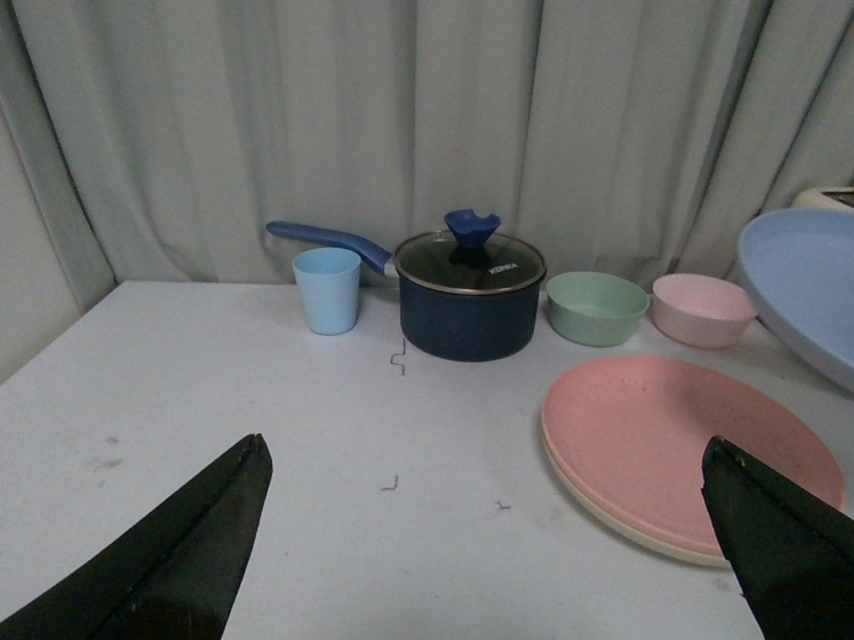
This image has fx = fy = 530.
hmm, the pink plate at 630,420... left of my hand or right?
Right.

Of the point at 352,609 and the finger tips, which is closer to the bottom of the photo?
The point at 352,609.

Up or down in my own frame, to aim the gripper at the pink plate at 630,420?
Down.

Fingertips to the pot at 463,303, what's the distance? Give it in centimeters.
43.8 centimeters.

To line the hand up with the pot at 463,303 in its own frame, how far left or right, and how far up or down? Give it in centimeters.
2.9 centimeters right / 17.8 centimeters down.

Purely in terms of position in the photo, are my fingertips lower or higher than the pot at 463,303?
Lower.

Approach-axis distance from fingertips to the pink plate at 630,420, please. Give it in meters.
0.302 meters.

